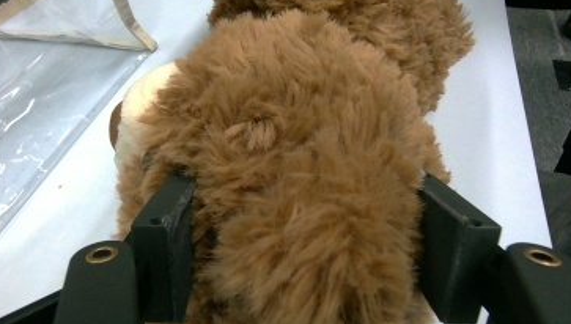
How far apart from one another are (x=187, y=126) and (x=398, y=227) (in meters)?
0.06

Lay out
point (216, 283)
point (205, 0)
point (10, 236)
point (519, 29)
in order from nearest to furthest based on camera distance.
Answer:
point (216, 283)
point (10, 236)
point (205, 0)
point (519, 29)

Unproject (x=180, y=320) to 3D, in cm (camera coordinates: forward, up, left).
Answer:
(7.2, -3.4, 2.3)

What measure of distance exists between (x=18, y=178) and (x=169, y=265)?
8.92 inches

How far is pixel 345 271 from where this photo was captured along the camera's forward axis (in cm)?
7.0

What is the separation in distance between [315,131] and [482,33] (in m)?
0.29

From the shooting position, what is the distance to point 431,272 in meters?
0.08

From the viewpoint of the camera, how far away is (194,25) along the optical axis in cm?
33.3

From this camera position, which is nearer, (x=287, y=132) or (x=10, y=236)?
(x=287, y=132)

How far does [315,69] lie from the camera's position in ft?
0.29

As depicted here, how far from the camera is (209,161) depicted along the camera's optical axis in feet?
0.27

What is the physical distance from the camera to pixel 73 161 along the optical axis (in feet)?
0.76

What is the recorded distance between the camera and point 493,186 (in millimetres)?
208

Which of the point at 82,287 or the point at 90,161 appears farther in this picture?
the point at 90,161

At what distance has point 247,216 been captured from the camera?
75 mm

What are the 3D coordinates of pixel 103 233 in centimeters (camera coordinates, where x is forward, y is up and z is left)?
(19.7, -4.3, 10.9)

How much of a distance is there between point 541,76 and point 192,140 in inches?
57.90

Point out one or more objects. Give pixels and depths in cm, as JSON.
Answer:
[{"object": "brown fur", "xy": [288, 183], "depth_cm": 7.7}]
